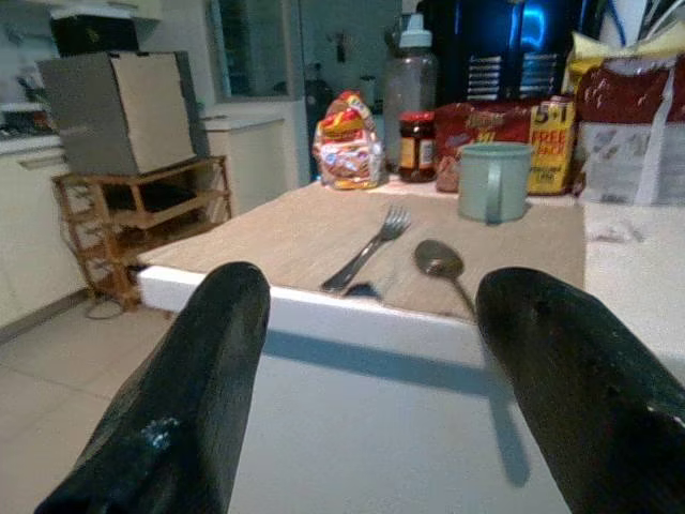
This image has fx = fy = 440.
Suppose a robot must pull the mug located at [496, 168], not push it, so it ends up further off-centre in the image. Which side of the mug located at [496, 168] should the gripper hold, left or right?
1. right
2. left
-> 1. right
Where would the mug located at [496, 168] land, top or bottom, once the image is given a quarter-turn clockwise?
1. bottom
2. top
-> 1. bottom
